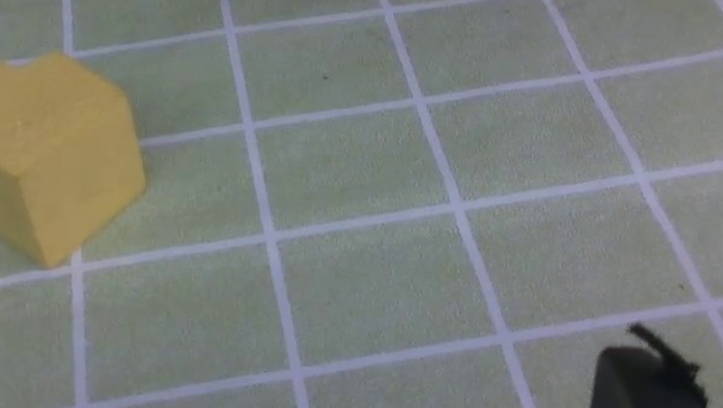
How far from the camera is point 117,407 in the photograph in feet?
0.772

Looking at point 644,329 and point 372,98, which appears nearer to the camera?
point 644,329

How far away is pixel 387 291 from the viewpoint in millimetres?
256

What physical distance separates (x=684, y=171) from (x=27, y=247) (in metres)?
0.165

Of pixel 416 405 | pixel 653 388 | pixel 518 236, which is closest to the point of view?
pixel 653 388

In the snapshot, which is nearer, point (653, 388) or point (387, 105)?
point (653, 388)

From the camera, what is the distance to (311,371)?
9.52 inches

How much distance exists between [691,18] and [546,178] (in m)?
0.079

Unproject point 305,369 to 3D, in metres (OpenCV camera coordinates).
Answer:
(-0.013, 0.037, 0.242)

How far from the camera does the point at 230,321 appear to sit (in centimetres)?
25.0

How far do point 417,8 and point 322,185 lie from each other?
7.5 centimetres

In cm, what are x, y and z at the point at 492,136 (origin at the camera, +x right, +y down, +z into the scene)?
(3.5, -1.8, 28.9)

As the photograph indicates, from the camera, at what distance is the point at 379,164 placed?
0.282 metres

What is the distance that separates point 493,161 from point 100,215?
0.102 meters

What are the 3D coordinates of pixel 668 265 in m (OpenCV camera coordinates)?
(0.072, 0.014, 0.262)

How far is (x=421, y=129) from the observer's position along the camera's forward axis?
290 mm

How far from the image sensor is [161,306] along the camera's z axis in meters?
0.253

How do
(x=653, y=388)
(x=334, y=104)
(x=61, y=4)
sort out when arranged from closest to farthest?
(x=653, y=388) → (x=334, y=104) → (x=61, y=4)

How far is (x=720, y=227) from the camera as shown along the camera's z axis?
27.0cm

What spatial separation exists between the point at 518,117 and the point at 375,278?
0.067 m

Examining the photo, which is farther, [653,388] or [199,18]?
[199,18]

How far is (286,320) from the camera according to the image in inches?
9.85

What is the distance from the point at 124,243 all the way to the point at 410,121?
84 mm
